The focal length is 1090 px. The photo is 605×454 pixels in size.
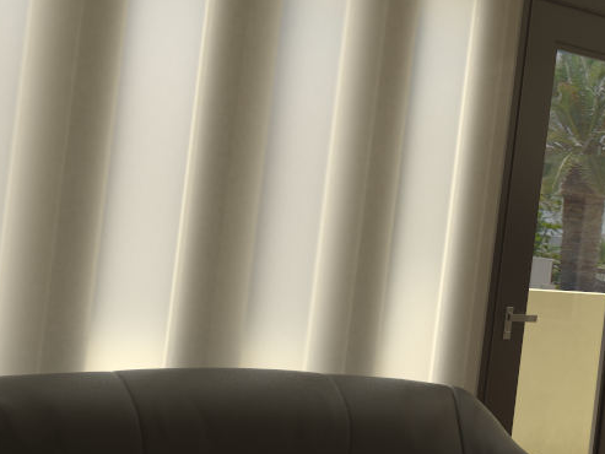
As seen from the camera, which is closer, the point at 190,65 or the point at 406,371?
the point at 190,65

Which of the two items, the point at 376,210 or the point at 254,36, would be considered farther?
the point at 376,210

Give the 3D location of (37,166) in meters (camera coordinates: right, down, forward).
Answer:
(-0.78, -0.18, 3.26)

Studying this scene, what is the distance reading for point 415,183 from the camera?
13.1ft

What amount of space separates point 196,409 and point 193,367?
0.41 metres

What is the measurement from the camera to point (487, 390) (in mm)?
4311

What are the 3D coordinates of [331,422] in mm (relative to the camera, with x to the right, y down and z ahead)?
(93, 608, 3396)

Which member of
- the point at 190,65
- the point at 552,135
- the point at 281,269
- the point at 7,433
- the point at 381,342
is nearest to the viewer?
the point at 7,433

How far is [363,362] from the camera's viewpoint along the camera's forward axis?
12.9ft

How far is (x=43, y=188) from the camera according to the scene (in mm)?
3279

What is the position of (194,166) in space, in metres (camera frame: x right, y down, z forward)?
(-0.35, -0.20, 3.52)

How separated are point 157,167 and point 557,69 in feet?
6.04

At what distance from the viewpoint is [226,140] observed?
3574mm

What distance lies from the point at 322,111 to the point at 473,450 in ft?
4.20

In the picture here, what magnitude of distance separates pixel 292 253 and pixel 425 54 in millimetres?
898

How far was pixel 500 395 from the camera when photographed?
4349 millimetres

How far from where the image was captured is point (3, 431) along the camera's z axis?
2.90 metres

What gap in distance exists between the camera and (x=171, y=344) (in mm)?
3536

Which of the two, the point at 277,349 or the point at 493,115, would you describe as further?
the point at 493,115

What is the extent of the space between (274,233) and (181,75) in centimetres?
62

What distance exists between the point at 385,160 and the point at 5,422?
1.65 meters

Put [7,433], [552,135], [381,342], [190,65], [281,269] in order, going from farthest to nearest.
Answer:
[552,135]
[381,342]
[281,269]
[190,65]
[7,433]

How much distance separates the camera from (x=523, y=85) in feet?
13.9
